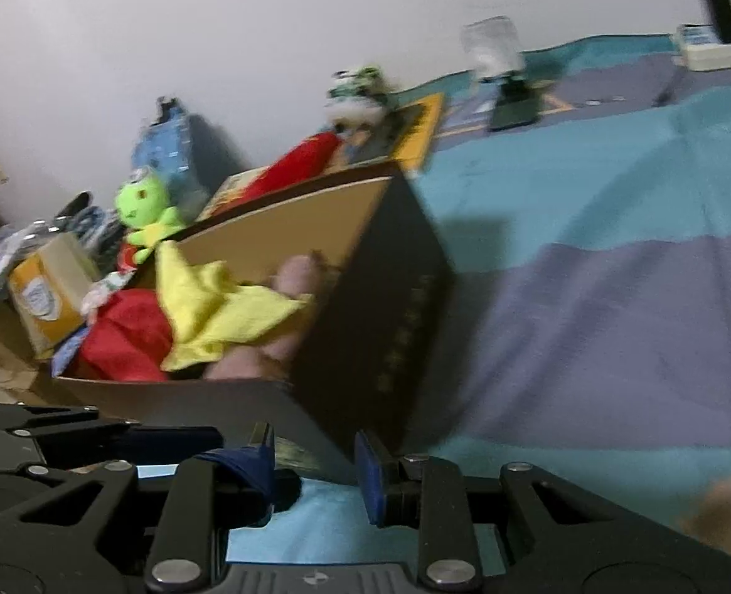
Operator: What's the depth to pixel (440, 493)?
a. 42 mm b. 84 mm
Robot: b
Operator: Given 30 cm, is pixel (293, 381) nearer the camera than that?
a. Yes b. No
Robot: a
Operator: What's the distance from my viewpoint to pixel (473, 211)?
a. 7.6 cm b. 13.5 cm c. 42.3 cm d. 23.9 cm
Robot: c
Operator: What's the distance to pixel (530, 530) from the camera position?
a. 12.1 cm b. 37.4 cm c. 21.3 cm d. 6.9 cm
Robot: d
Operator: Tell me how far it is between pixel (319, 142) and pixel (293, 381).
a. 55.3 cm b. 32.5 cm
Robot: a
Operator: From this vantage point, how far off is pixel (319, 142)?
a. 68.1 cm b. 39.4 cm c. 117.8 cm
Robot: a
